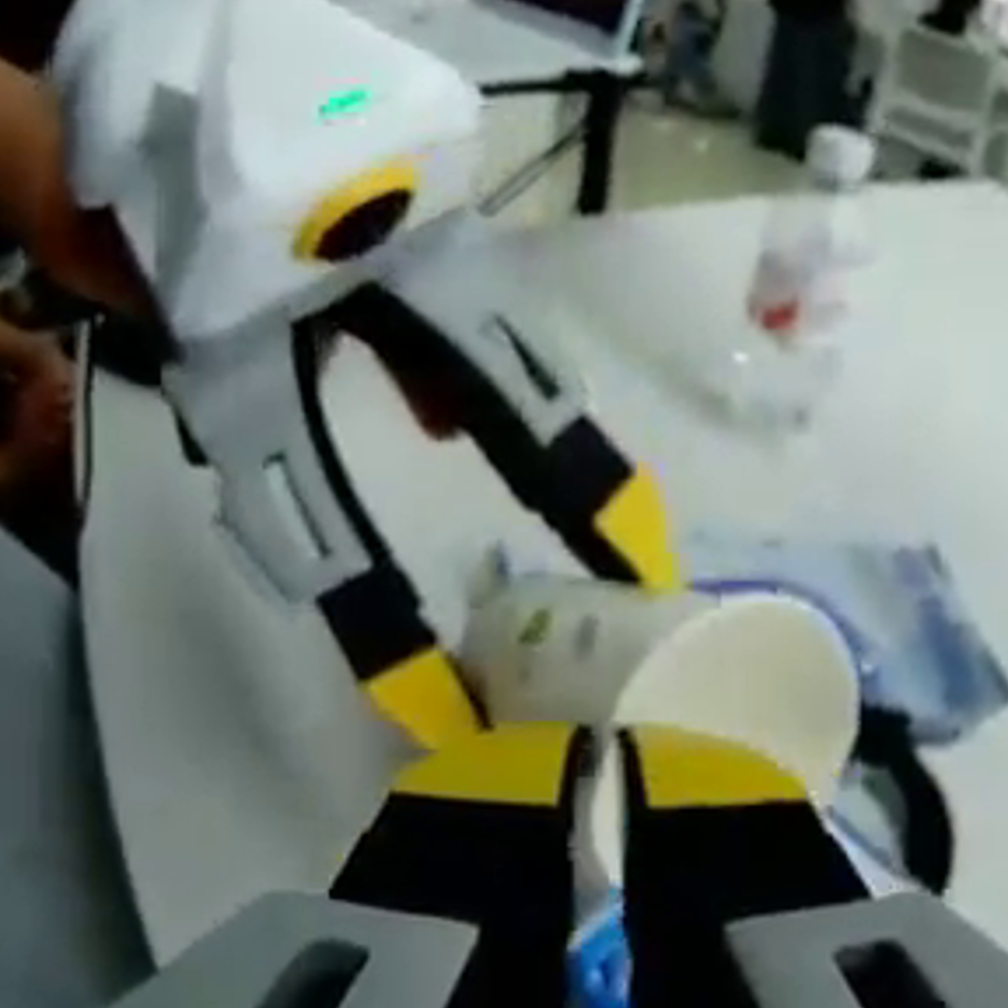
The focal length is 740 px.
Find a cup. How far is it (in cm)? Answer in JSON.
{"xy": [750, 666], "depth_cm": 13.5}
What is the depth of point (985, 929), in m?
0.196
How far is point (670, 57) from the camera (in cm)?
410.7
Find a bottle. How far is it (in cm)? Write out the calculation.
Location: (789, 348)
Opposite edges: (756, 266), (852, 288)
Apparent size = √((852 - 756)² + (288 - 266)²) = 98 px
Actual size ≈ 5.3 cm
Depth = focal length × actual size / apparent size = 740 × 5.3 / 98 = 40.0 cm
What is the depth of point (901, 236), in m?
0.732
